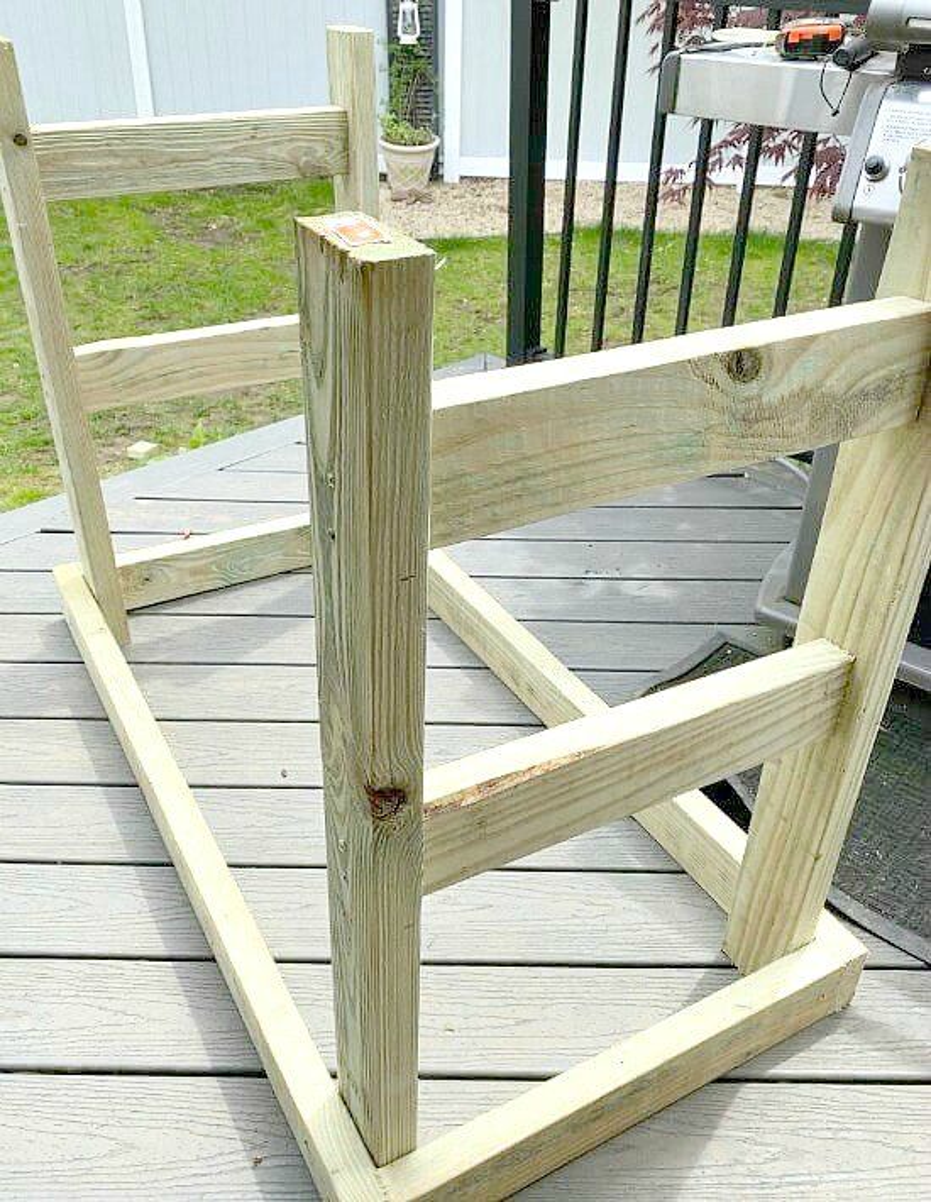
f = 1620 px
open gripper how much for the metal baluster at pixel 745,209?
A: 0.02 meters B: 0.04 meters
A

Find the depth of the horizontal wooden brace at pixel 623,759.
A: 15.37 meters B: 1.48 meters C: 7.04 meters D: 3.23 meters
B

Which one is farther, camera-wise: the metal baluster at pixel 745,209 or the pressure-treated lumber at pixel 371,644?
A: the metal baluster B: the pressure-treated lumber
A

Planning a pinch grasp on the horizontal wooden brace at pixel 623,759: how wide is it?
A: 0.09 meters B: 0.16 meters
A

Tell me how wide the pressure-treated lumber at pixel 371,644 is.
A: 0.08 meters B: 0.16 meters
A

